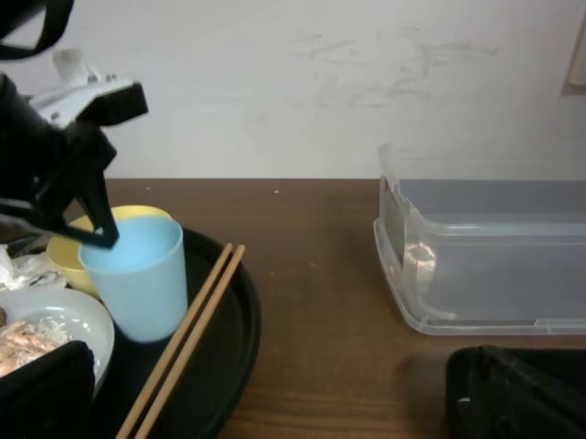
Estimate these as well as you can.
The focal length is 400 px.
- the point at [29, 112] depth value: 229 millimetres
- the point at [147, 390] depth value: 271 millimetres
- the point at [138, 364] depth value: 307 millimetres
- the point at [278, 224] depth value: 504 millimetres
